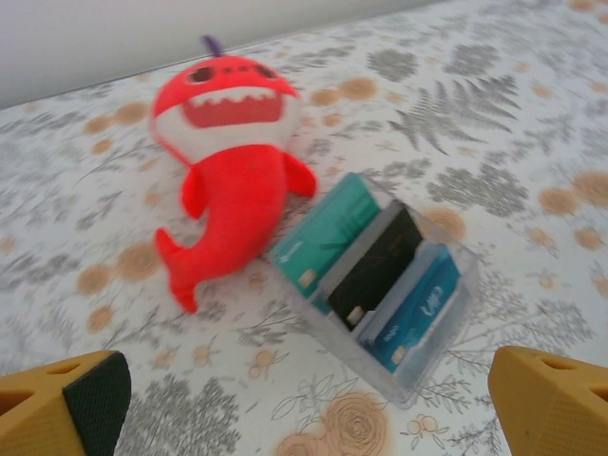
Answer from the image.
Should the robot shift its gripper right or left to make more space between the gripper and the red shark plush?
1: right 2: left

1

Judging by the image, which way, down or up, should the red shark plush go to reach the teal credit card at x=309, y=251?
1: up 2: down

2

